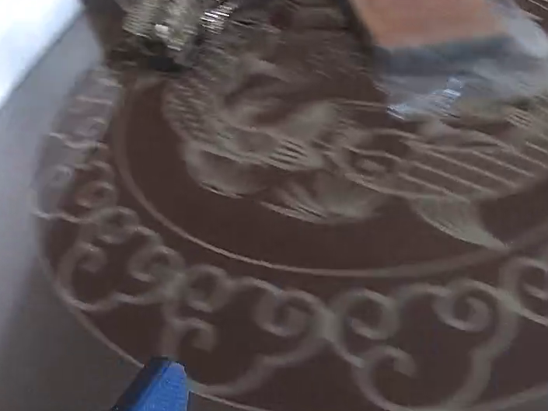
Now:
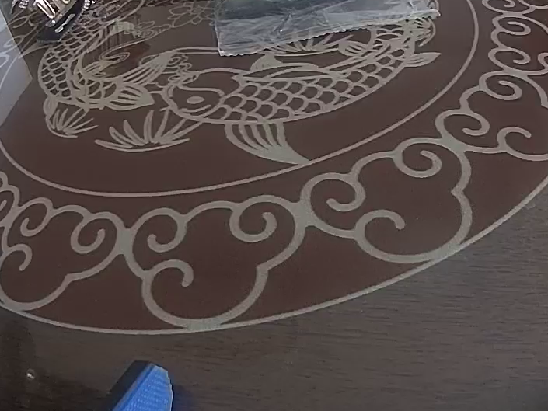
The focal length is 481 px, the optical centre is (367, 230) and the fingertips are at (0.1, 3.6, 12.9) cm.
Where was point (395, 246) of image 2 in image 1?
out of view
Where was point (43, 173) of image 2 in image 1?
[205, 236]
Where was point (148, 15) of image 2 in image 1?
[284, 55]
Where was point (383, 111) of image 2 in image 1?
out of view
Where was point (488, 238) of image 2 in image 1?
out of view
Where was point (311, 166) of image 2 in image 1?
[507, 250]
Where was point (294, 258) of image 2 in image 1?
[511, 347]
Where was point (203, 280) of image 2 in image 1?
[423, 369]
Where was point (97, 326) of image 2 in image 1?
out of view
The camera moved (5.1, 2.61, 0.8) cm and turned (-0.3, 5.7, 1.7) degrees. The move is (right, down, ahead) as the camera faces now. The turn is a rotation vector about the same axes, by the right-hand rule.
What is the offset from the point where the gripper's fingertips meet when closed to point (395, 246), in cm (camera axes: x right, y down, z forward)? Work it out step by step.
Match in image 1: out of view, so can't triangulate
Depth by eye ~ 13.9 cm
Right of the camera = (x - centre x) * depth / focal length = (395 - 367) * 13.9 / 481 = 0.8 cm
Down from the camera = (y - centre y) * depth / focal length = (246 - 230) * 13.9 / 481 = 0.5 cm
From the fingertips = (right, down, depth) - fingertips = (0.8, 0.5, 13.9) - (0.1, 3.6, 12.9) = (0.7, -3.1, 1.0) cm
Between the fingers? no
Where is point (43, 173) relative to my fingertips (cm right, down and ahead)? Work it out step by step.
Match in image 1: (205, 236)
Lens distortion: too large to triangulate
Depth by eye ~ 15.9 cm
Right of the camera ~ -12.9 cm
Down from the camera ~ -2.3 cm
From the fingertips = (right, down, depth) - fingertips = (-12.9, -2.3, 15.9) - (0.1, 3.6, 12.9) = (-13.0, -5.9, 3.0) cm
Between the fingers? no
